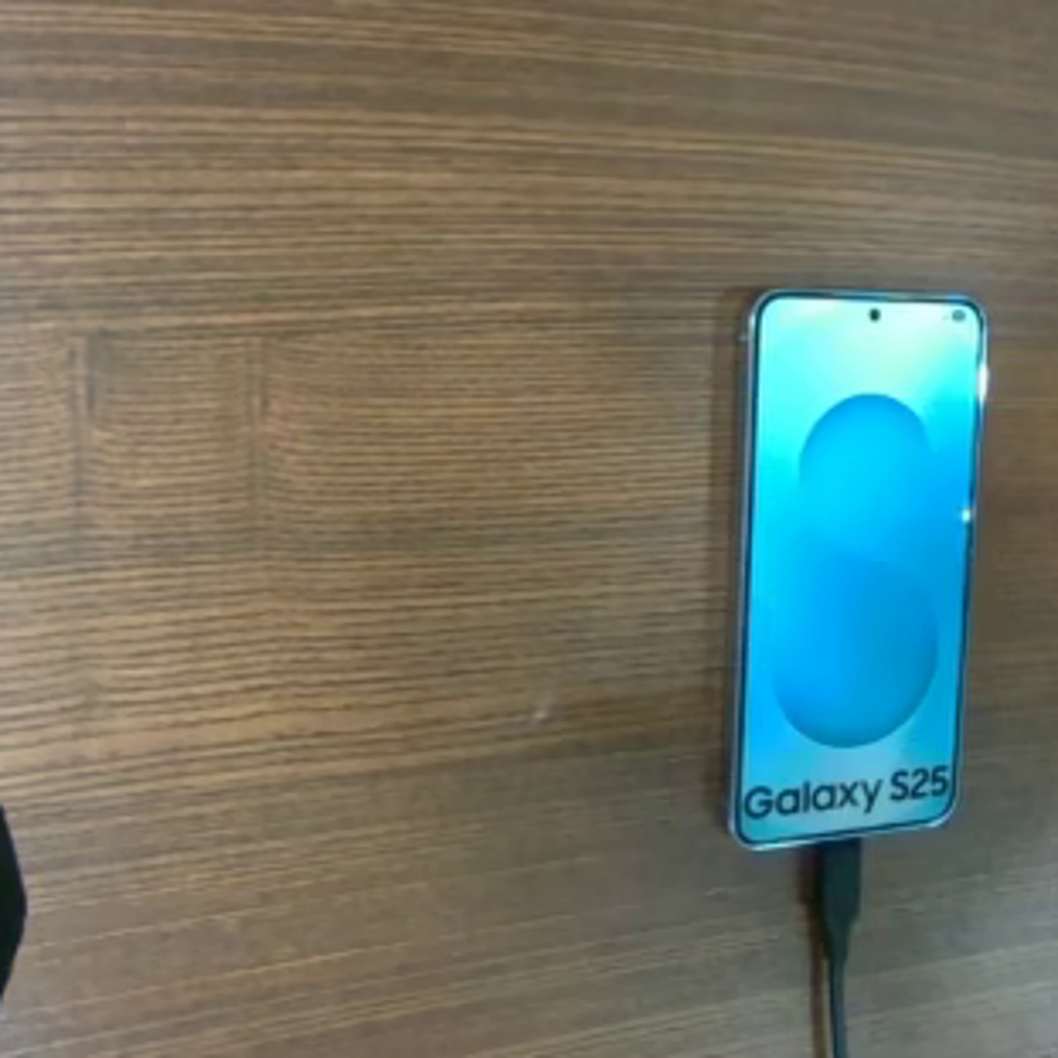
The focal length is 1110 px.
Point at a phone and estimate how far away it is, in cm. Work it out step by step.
Pixel: (869, 375)
Endpoints: (851, 835), (868, 294)
Size in pixels = sqrt((868 - 851)^2 + (835 - 294)^2) = 541 px
Physical size: about 14.6 cm
Distance from the camera = focal length * physical size / size in pixels = 1110 * 14.6 / 541 = 30.0 cm
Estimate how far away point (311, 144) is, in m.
0.247
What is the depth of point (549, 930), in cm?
28.4
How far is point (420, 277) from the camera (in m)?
0.257
